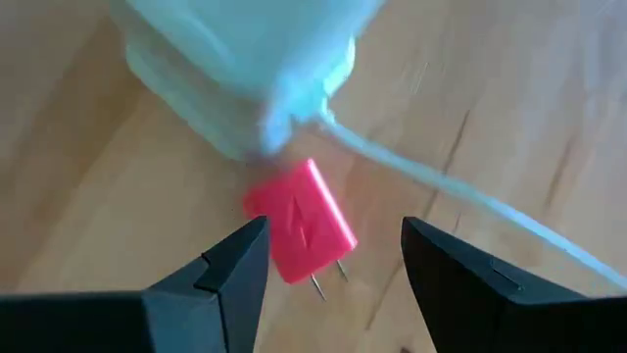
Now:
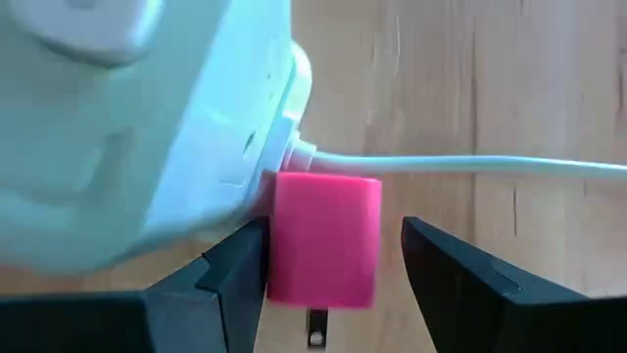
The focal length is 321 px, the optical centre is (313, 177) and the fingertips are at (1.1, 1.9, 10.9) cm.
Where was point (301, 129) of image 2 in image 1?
[330, 102]
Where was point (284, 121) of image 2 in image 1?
[320, 85]
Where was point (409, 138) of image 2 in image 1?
[401, 144]
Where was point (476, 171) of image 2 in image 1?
[439, 190]
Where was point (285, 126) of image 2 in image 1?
[319, 90]
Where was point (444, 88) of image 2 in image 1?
[442, 119]
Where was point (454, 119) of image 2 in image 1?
[440, 144]
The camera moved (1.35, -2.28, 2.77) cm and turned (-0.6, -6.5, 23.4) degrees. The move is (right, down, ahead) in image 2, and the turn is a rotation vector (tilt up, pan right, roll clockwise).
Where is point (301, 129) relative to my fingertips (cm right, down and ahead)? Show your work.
In image 1: (330, 102)
Lens distortion: small
Corrected for the turn = (330, 102) rotated by (0.6, 6.5, -23.4) degrees = (334, 90)
Shift in y = 90 − 129 = -39 px
Pixels from centre = 90 − 177 = -87 px
Depth = (focal length × move down − pixels from centre × move ahead) / shift = (321 × (-2.28) − (-87) × 2.77) / (-39) = (-731.88 − (-240.99)) / (-39) = -490.89 / (-39) = 12.6 cm
Right of the camera = (x − centre x) × depth / focal length = (301 − 313) × 12.6 / 321 = -0.5 cm
Down from the camera = (y − centre y) × depth / focal length = (129 − 177) × 12.6 / 321 = -1.9 cm
Offset = (right, down, depth) − fingertips = (-0.5, -1.9, 12.6) − (1.1, 1.9, 10.9) = (-1.6, -3.8, 1.7) cm
Between the fingers? no
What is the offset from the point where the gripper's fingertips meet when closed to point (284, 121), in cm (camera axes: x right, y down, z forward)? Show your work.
In image 1: (320, 85)
Lens distortion: small
Corrected for the turn = (320, 85) rotated by (0.6, 6.5, -23.4) degrees = (318, 79)
Shift in y = 79 − 121 = -42 px
Pixels from centre = 79 − 177 = -98 px
Depth = (focal length × move down − pixels from centre × move ahead) / shift = (321 × (-2.28) − (-98) × 2.77) / (-42) = (-731.88 − (-271.46)) / (-42) = -460.42 / (-42) = 11.0 cm
Right of the camera = (x − centre x) × depth / focal length = (284 − 313) × 11.0 / 321 = -1.0 cm
Down from the camera = (y − centre y) × depth / focal length = (121 − 177) × 11.0 / 321 = -1.9 cm
Offset = (right, down, depth) − fingertips = (-1.0, -1.9, 11.0) − (1.1, 1.9, 10.9) = (-2.1, -3.8, 0.1) cm
Between the fingers? no
